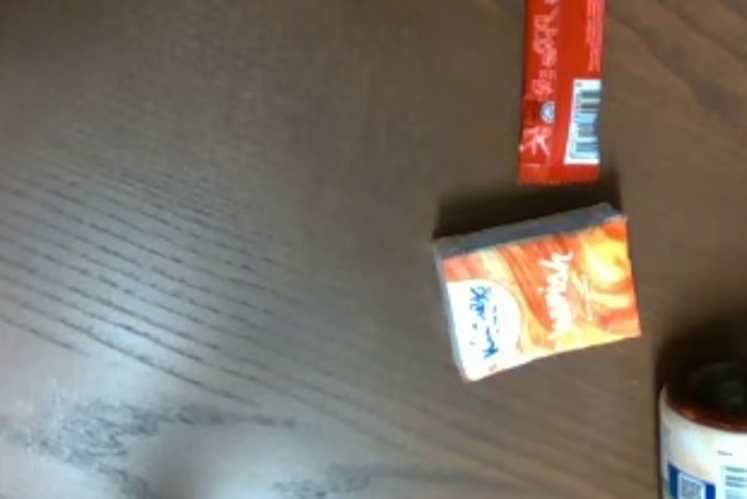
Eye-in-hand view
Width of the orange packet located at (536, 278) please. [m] Approximately 0.070 metres.
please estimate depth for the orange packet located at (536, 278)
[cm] About 29.3 centimetres from the camera.
